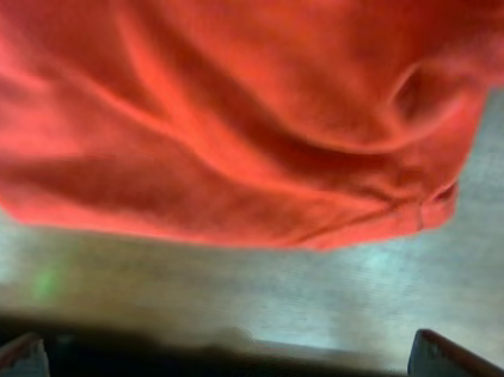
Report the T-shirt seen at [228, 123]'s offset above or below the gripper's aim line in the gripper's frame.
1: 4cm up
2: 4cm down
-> 1
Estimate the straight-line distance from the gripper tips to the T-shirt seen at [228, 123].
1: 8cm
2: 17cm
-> 1
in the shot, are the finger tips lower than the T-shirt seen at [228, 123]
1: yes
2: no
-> 1
